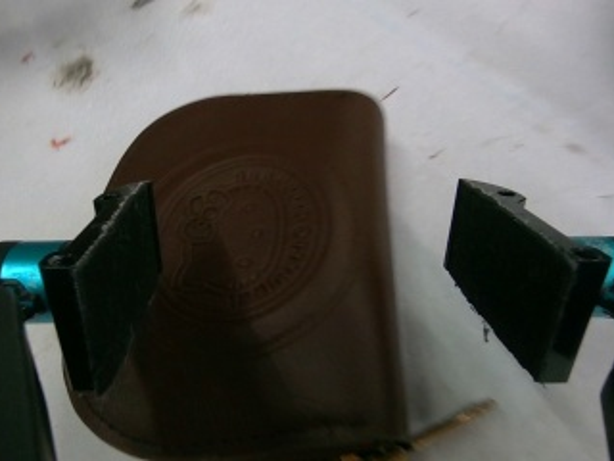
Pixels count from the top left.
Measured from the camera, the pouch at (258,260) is ten centimetres away.
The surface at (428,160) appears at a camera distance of fourteen centimetres.
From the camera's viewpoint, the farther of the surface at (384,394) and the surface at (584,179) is the surface at (584,179).
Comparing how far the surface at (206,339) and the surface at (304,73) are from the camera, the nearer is the surface at (206,339).
